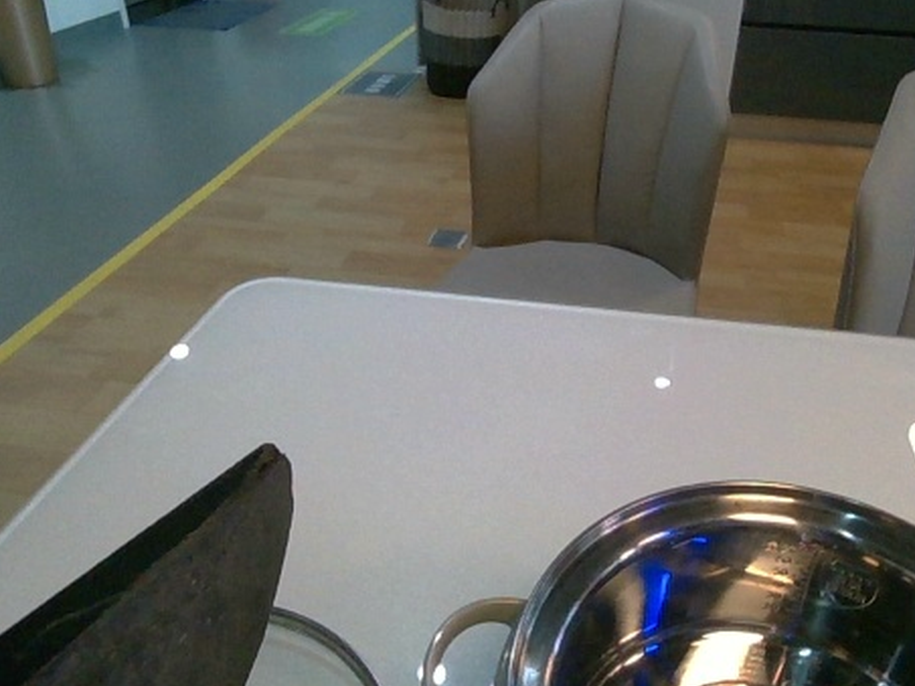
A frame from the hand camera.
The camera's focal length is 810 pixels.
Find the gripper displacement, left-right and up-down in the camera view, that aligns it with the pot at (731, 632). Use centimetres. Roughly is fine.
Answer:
8 cm to the right, then 27 cm down
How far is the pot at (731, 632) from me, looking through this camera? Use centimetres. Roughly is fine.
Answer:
40 cm
